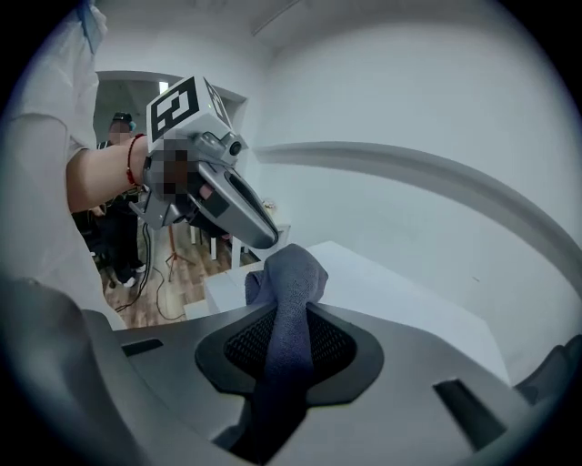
The actual distance between point (291, 256) and point (276, 344) is close to 3.0 in.
Point (326, 164) is at a depth of 40.7 in.
Point (193, 250) is at a depth of 69.6 in.
Between point (291, 256) and point (329, 252), the one closer to the camera is point (291, 256).
From the viewpoint of this photo, point (276, 344) is 3.1 in away.
